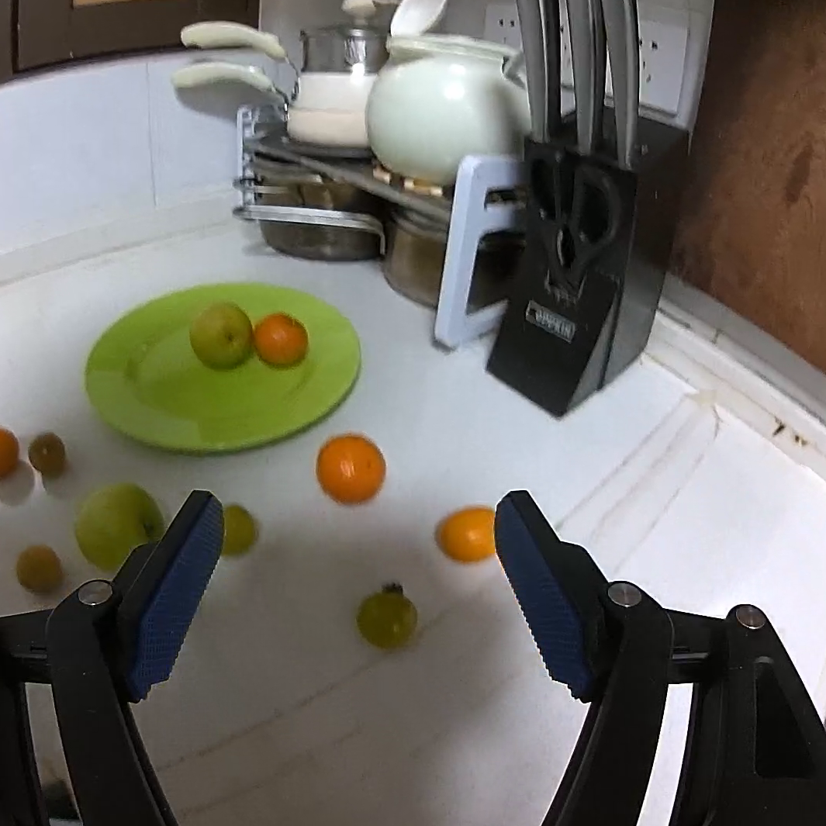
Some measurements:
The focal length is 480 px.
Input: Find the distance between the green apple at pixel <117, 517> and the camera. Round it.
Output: Approximately 20cm
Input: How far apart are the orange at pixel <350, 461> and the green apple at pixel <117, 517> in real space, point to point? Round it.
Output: Approximately 13cm
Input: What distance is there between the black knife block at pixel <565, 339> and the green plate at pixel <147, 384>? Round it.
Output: Approximately 32cm
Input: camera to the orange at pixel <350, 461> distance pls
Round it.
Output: Approximately 26cm
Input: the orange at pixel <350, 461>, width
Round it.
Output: Approximately 4cm
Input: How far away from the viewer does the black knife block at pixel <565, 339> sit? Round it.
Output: Approximately 32cm
